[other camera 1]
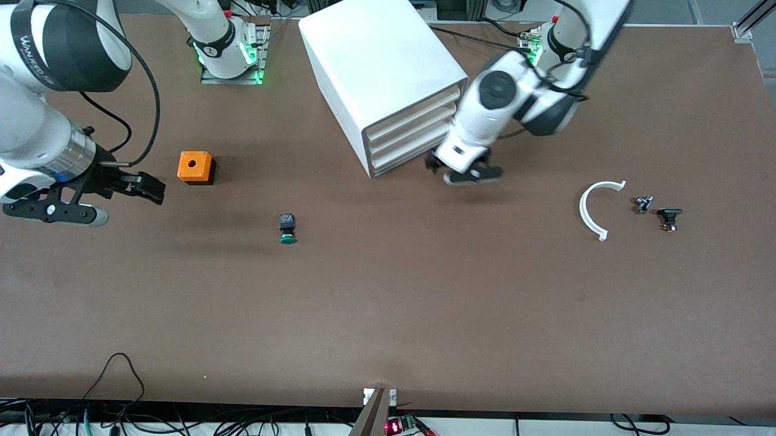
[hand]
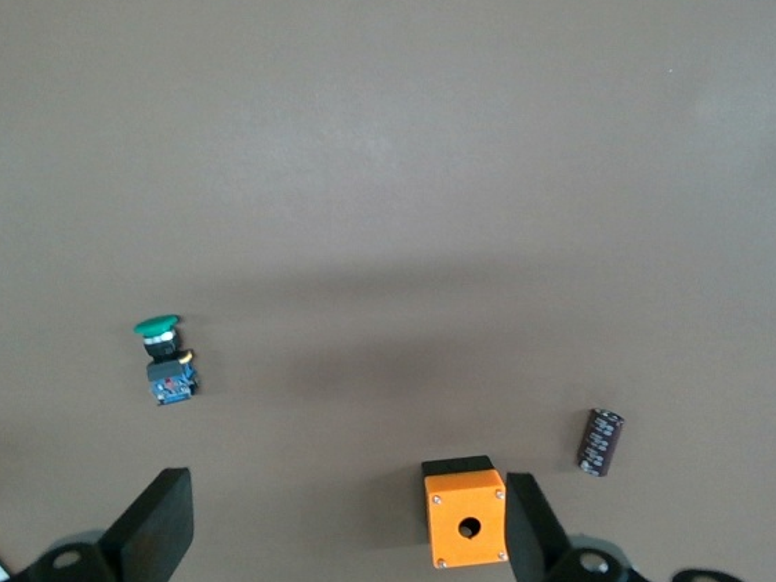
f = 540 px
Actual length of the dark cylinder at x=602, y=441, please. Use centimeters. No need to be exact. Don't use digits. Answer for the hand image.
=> seven centimetres
